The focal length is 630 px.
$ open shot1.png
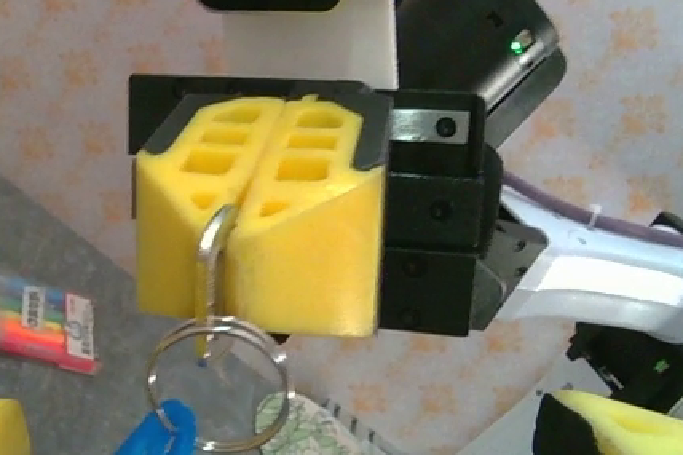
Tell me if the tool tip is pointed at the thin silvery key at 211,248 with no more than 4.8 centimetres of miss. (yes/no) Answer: yes
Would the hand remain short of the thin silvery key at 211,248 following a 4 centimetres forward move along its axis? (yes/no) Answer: no
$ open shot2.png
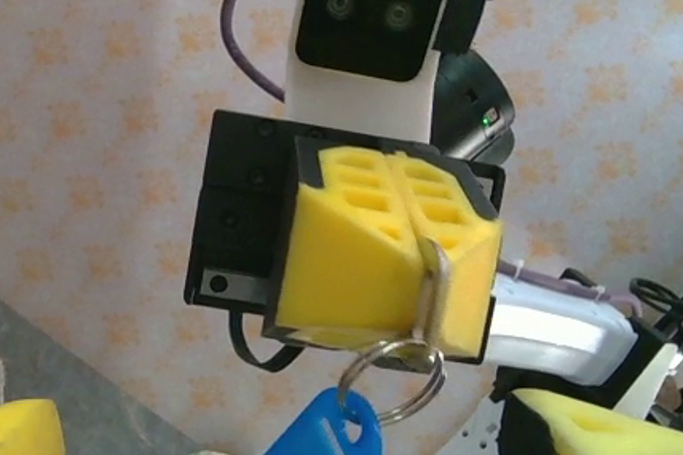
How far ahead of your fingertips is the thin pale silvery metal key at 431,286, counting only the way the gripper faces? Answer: 3.4 centimetres
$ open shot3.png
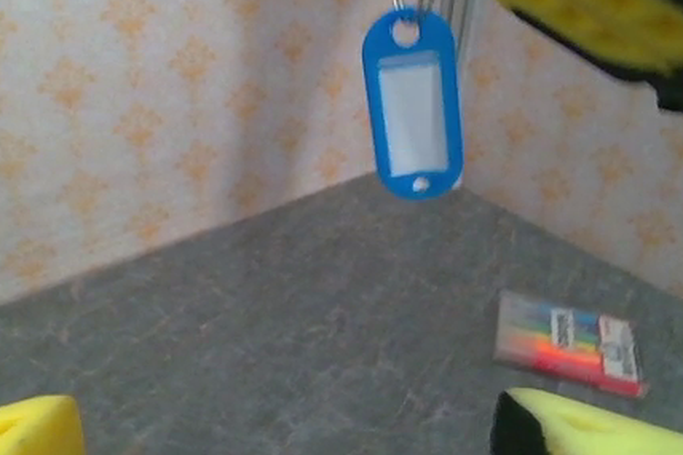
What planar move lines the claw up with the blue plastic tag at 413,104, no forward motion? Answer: 3.0 centimetres to the right, 2.6 centimetres up
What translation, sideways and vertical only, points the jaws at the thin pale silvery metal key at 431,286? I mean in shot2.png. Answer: 2.8 centimetres to the right, 0.2 centimetres up
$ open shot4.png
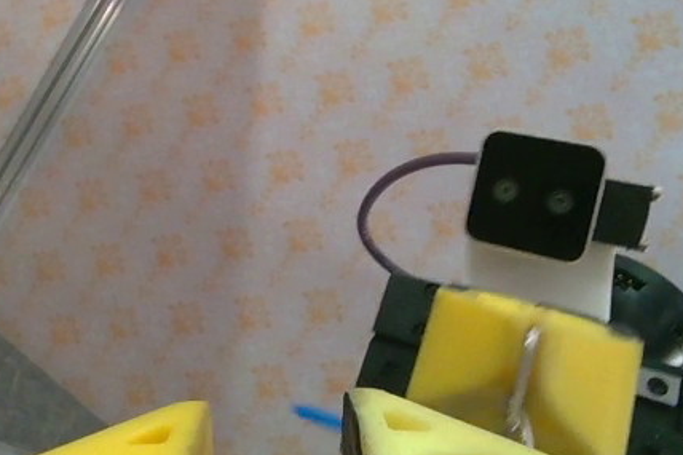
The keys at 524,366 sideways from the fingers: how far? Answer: 5.0 centimetres to the right
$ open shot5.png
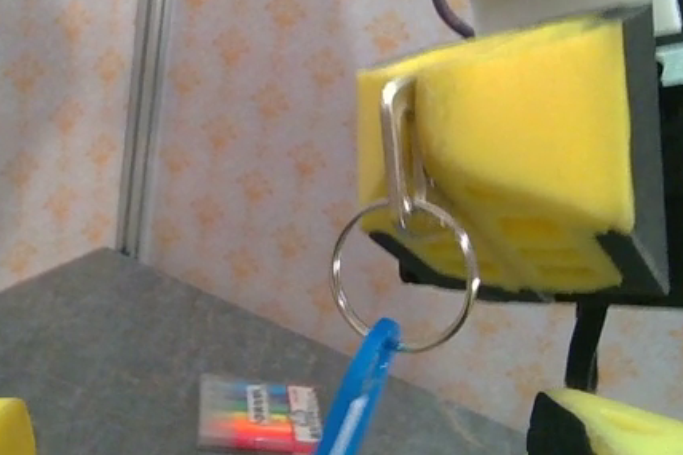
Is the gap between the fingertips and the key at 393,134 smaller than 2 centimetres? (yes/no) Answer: no
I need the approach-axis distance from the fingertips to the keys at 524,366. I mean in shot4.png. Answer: 3.3 centimetres
